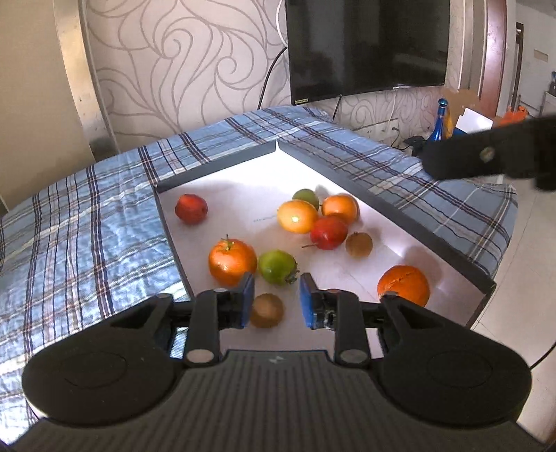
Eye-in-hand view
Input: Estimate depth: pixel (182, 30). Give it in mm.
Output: 451
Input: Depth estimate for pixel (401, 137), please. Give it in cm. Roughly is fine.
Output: 110
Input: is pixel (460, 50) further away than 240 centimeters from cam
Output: no
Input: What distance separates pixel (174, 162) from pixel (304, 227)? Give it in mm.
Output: 283
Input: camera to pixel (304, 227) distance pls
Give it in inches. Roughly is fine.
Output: 9
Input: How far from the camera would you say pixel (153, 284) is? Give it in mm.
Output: 220
